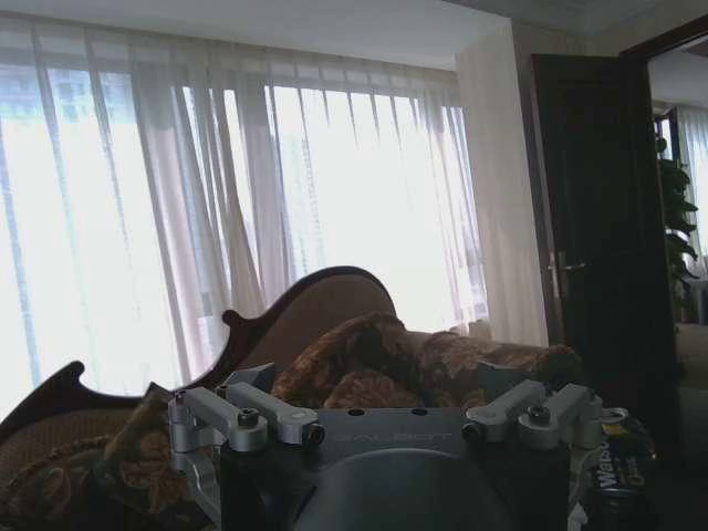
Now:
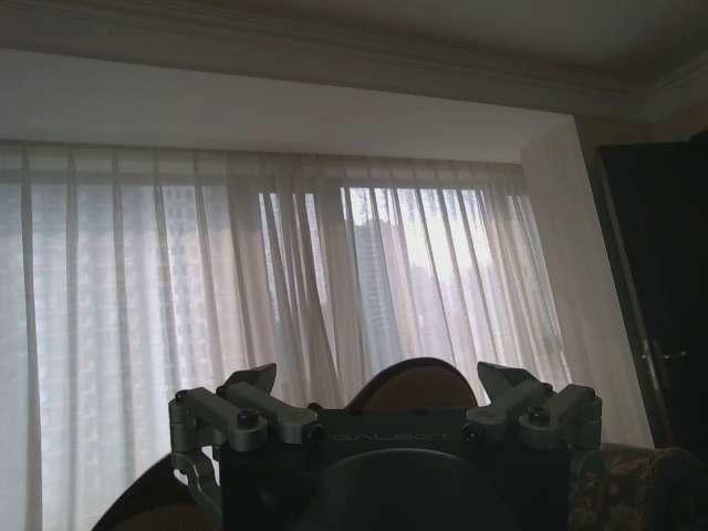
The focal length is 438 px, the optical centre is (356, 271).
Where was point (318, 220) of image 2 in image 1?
[238, 121]
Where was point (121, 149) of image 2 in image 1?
out of view
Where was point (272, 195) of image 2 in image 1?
[185, 89]
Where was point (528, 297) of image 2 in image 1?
[454, 210]
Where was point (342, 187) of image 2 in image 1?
[266, 85]
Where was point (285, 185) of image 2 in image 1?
[201, 78]
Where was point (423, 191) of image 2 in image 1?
[354, 96]
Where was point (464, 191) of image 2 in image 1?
[397, 99]
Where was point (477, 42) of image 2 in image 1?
out of view
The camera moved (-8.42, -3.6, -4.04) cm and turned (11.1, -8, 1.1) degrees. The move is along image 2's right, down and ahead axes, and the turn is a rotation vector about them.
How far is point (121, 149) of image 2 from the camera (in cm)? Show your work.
Match in image 1: out of view, so can't triangulate
Estimated depth: about 227.2 cm
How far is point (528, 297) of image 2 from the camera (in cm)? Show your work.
Match in image 1: (454, 210)
Lens distortion: small
With the camera's turn undone = (454, 210) rotated by (-11.1, 8, -1.1) degrees = (519, 292)
Disparity in x = 519 - 528 = -9 px, too small to triangulate
Estimated depth: about 327.9 cm
